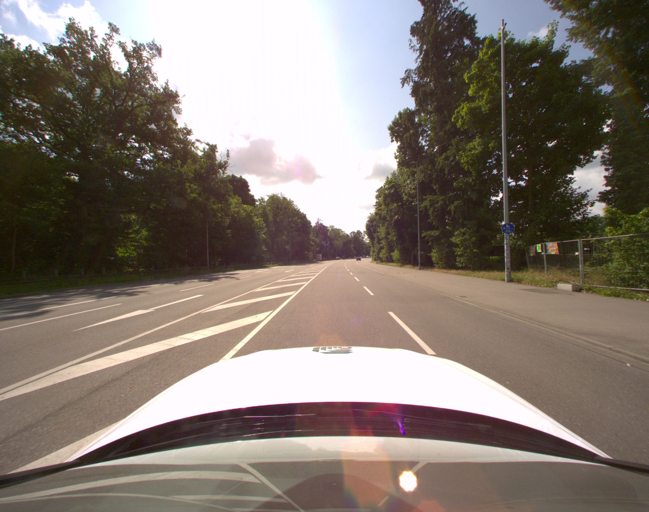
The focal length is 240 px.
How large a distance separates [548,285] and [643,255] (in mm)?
3301

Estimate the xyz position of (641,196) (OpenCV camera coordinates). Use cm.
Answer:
(1343, -246, 1044)

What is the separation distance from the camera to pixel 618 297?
8037 mm

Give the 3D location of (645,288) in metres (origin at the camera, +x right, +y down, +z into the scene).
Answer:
(10.09, 1.08, 7.75)

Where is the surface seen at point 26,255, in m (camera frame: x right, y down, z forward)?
(-24.51, 0.11, 19.70)

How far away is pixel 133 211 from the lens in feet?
79.1

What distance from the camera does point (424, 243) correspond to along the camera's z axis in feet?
97.1

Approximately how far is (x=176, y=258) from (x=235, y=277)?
2111 cm

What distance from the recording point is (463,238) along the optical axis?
63.3 ft

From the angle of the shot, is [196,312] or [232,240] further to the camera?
[232,240]

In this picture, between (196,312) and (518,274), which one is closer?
(196,312)

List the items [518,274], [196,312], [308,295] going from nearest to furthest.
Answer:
[196,312] < [308,295] < [518,274]

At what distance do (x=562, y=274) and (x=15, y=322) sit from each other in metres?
19.4

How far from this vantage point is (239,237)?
40.4 meters

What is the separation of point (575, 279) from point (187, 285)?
18587 mm

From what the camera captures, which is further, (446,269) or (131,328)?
(446,269)

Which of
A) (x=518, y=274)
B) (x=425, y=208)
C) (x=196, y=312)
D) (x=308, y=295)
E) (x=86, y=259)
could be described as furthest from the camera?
(x=425, y=208)

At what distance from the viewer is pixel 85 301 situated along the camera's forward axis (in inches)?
346

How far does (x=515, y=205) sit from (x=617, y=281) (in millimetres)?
9305

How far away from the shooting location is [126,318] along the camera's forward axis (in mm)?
6047

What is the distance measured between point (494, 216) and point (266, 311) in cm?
1872

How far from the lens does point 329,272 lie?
23632 millimetres

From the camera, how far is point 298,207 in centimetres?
7066
